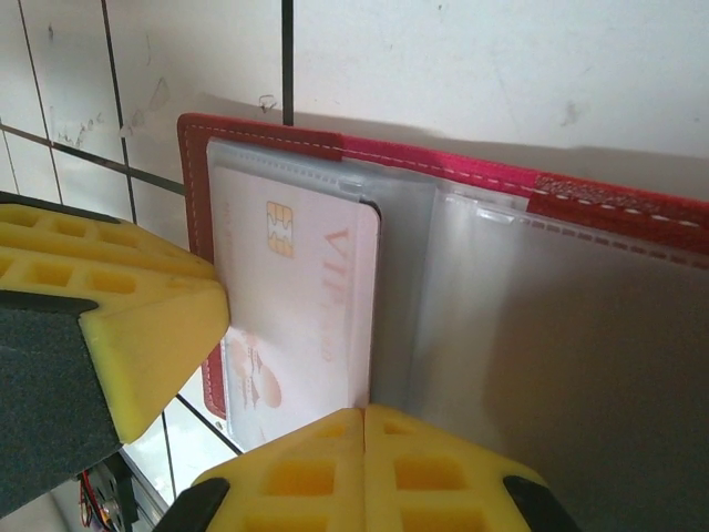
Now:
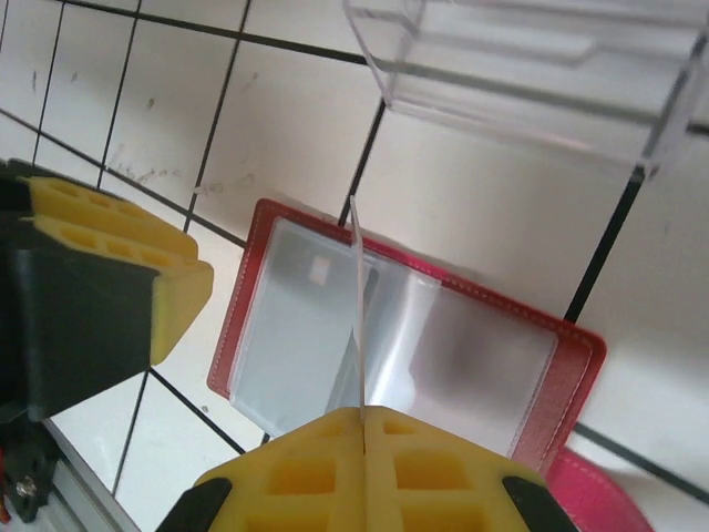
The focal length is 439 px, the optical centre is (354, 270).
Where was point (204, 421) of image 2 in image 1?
[221, 439]
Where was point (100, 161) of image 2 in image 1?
[45, 137]
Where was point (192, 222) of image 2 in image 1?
[132, 179]
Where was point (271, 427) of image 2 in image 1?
hidden
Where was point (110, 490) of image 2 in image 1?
hidden
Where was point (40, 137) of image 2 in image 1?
[5, 134]
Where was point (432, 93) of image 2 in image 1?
out of view
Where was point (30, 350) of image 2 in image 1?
out of view
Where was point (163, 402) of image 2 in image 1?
[182, 417]
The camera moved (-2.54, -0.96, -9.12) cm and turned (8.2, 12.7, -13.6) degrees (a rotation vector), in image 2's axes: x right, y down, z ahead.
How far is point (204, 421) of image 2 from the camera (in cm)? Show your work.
Match in image 1: (221, 439)
Lens distortion: small
Corrected for the turn = (221, 439) rotated by (-8.2, -12.7, 13.6) degrees = (38, 484)
Shift in x = 38 − 204 = -166 px
Pixels from centre = 38 − 354 = -316 px
Depth = (focal length × move right − pixels from centre × move ahead) / shift = (439 × (-2.54) − (-316) × (-9.12)) / (-166) = (-1115.06 − 2881.92) / (-166) = -3996.98 / (-166) = 24.1 cm
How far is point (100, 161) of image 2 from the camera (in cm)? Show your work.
Match in image 1: (45, 137)
Lens distortion: small
Corrected for the turn = (45, 137) rotated by (-8.2, -12.7, 13.6) degrees = (-65, 93)
Shift in x = -65 − 100 = -165 px
Pixels from centre = -65 − 354 = -419 px
Depth = (focal length × move right − pixels from centre × move ahead) / shift = (439 × (-2.54) − (-419) × (-9.12)) / (-165) = (-1115.06 − 3821.28) / (-165) = -4936.34 / (-165) = 29.9 cm
